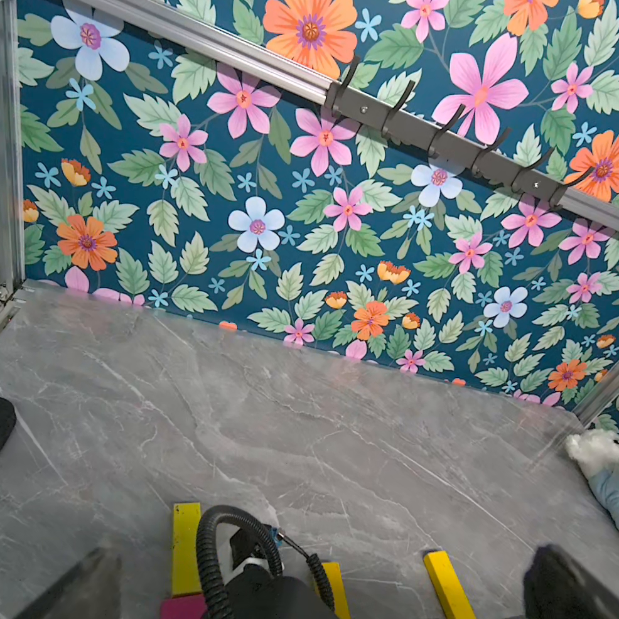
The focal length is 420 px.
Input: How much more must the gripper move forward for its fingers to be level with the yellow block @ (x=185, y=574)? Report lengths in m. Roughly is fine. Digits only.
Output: 0.21
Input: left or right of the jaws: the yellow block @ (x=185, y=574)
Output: left
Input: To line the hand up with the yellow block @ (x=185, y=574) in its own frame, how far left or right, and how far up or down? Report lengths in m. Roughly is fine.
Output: left 0.15, down 0.30
